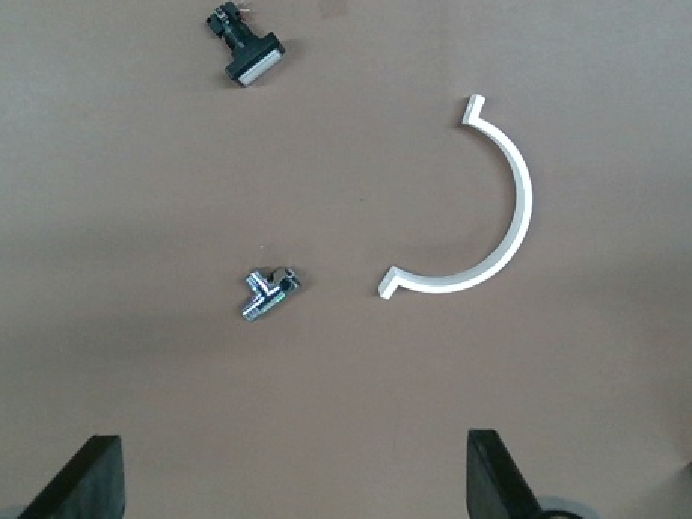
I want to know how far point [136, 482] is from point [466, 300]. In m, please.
Around 0.368 m, point to point.

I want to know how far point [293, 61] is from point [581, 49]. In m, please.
Around 0.249 m, point to point.

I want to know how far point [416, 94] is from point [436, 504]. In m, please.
Around 0.400 m, point to point.

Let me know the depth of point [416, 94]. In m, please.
It's about 0.502 m away.

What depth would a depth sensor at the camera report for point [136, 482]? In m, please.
Point [136, 482] sits about 0.582 m away.

